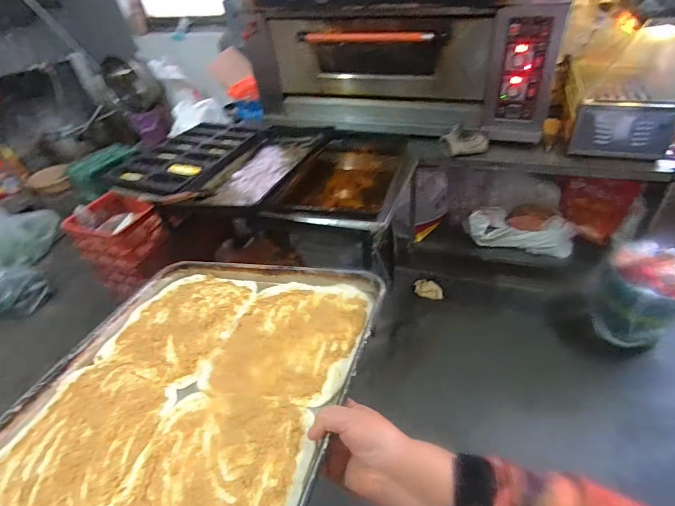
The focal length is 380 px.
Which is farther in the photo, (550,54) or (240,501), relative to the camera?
(550,54)

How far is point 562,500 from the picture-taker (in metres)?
0.299

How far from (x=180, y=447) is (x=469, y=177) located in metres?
1.910

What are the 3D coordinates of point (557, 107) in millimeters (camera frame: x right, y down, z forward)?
(1147, -758, 1877)

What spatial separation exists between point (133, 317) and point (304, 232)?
0.976 meters

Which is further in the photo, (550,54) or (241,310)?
(550,54)

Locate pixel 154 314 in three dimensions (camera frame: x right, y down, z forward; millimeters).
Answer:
(-284, 96, 620)

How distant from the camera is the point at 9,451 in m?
0.470

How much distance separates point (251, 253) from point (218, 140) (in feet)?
2.539

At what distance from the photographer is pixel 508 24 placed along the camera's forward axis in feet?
4.345

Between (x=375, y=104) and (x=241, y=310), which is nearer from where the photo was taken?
(x=241, y=310)

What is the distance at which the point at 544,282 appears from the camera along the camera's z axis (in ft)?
6.077

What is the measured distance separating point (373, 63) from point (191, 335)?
151.8 centimetres

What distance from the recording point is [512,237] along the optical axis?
5.976ft

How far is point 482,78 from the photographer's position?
148.1 centimetres

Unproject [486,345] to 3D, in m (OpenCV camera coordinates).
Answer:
(0.819, 0.509, 2.009)

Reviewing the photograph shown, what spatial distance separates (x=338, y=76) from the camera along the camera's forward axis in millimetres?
1789

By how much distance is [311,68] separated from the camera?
1.770 metres

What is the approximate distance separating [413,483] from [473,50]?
1561 mm

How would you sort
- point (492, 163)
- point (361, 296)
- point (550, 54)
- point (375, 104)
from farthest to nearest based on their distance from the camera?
point (375, 104), point (492, 163), point (550, 54), point (361, 296)

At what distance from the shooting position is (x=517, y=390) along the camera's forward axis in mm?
1882

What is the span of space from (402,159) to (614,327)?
113.9cm

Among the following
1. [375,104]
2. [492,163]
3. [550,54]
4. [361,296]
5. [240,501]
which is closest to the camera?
[240,501]
